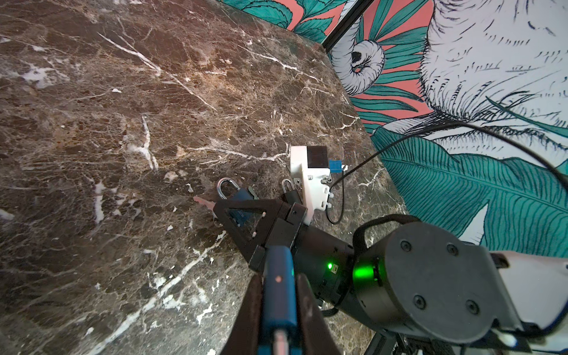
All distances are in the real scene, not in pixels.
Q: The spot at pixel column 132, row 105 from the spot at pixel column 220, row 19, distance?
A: about 29.5 cm
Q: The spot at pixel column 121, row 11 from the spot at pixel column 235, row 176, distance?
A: about 28.5 cm
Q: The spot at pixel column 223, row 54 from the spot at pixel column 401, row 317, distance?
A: about 44.4 cm
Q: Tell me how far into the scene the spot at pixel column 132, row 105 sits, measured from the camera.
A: about 25.5 cm
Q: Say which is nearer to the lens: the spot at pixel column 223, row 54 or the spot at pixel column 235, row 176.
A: the spot at pixel column 235, row 176
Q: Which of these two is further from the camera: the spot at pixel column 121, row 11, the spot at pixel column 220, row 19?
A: the spot at pixel column 220, row 19
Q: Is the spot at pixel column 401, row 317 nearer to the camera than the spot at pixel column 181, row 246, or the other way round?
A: the spot at pixel column 401, row 317
